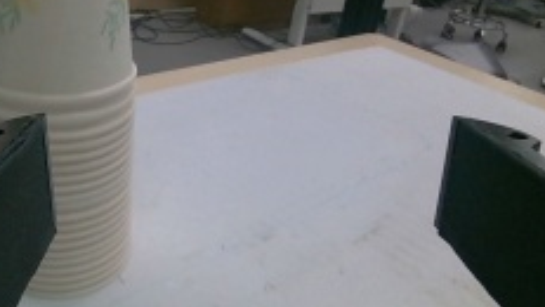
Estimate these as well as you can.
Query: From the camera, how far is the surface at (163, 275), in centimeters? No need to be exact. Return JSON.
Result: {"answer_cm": 28}
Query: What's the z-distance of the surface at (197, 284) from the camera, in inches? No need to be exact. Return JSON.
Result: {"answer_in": 11}
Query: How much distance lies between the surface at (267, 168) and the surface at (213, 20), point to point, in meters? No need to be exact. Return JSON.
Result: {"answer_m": 2.47}
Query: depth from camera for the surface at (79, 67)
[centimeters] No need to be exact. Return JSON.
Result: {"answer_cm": 20}
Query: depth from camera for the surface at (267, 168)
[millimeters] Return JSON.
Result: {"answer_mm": 391}
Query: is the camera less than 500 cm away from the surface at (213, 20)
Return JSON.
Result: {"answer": true}
